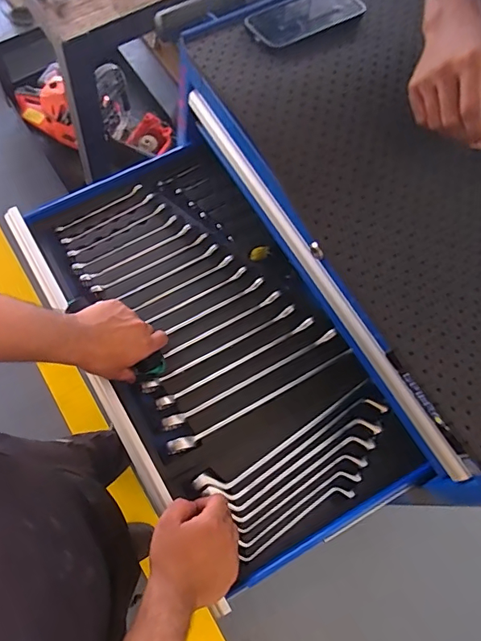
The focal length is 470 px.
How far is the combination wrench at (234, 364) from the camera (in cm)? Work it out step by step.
Edge pixels: (173, 400), (313, 320)
Real size parallel to the image plane ≈ 22.2 cm
Size in pixels = √((313 − 173)² + (400 − 320)²) = 161 px
Depth = focal length × real size ÷ size in pixels = 470 × 22.2 ÷ 161 = 64.8 cm
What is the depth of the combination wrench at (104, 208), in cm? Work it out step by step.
Edge pixels: (57, 232), (143, 187)
Real size parallel to the image plane ≈ 14.8 cm
Size in pixels = √((143 − 57)² + (232 − 187)²) = 97 px
Depth = focal length × real size ÷ size in pixels = 470 × 14.8 ÷ 97 = 71.7 cm
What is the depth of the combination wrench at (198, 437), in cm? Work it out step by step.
Edge pixels: (166, 450), (353, 355)
Real size parallel to the image plane ≈ 27.9 cm
Size in pixels = √((353 − 166)² + (450 − 355)²) = 210 px
Depth = focal length × real size ÷ size in pixels = 470 × 27.9 ÷ 210 = 62.4 cm
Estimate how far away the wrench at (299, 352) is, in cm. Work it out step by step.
Edge pixels: (161, 417), (337, 335)
Real size parallel to the image plane ≈ 26.7 cm
Size in pixels = √((337 − 161)² + (417 − 335)²) = 194 px
Depth = focal length × real size ÷ size in pixels = 470 × 26.7 ÷ 194 = 64.7 cm
